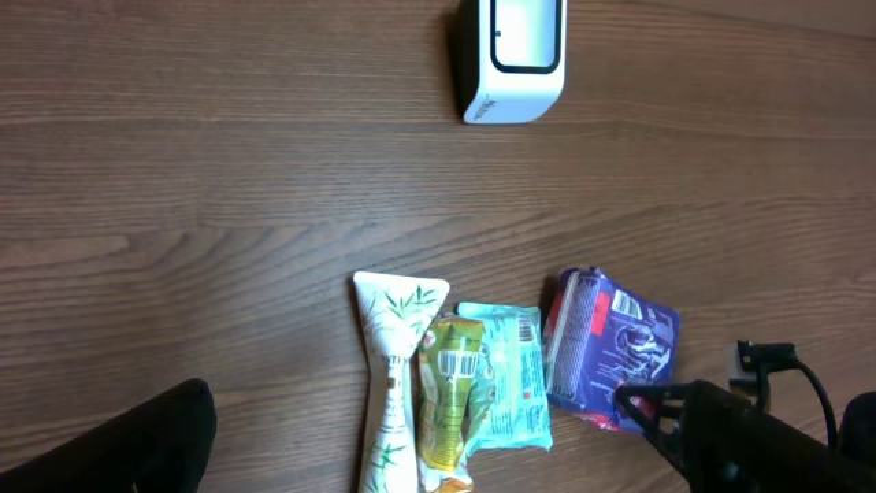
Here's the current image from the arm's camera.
sideways alignment to the green packet near [509, 415]: right: 59 millimetres
left or right the white Pantene tube: left
the barcode near [457, 362] lateral offset from jaws: right: 14 millimetres
viewer distance to the white Pantene tube: 365 millimetres
